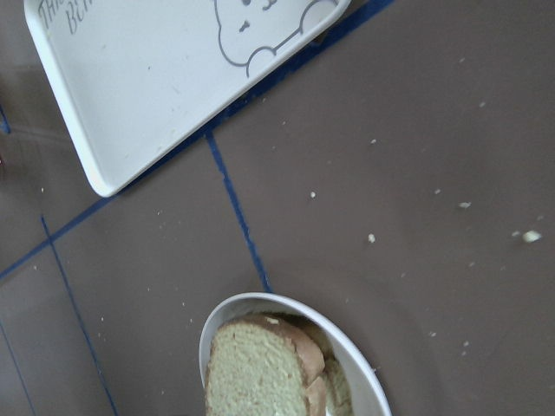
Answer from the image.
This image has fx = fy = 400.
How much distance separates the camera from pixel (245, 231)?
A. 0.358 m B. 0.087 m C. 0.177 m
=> A.
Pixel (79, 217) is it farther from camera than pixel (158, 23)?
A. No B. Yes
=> B.
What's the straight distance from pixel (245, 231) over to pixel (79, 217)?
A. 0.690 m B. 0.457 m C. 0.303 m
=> C.
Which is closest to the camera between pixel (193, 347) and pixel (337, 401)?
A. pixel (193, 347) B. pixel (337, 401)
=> B.
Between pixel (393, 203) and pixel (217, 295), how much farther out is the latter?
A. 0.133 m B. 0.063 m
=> A.
